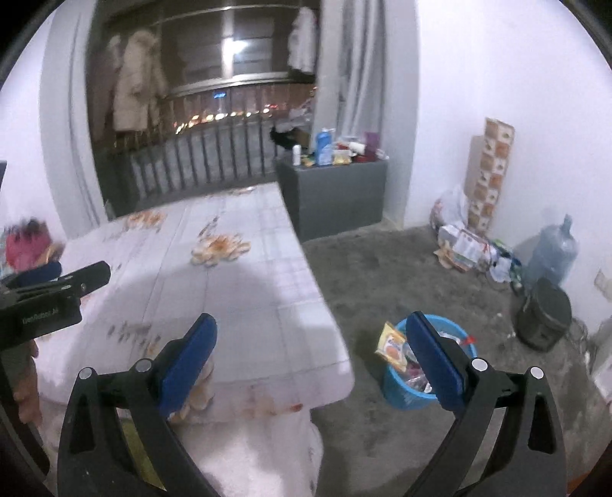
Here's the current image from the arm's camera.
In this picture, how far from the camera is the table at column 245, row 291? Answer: about 28.8 cm
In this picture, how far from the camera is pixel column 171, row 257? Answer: about 34.7 cm
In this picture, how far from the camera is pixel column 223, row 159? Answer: about 217.4 cm
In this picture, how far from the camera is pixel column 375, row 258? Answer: about 112.2 cm
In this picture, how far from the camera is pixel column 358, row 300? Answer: about 89.5 cm
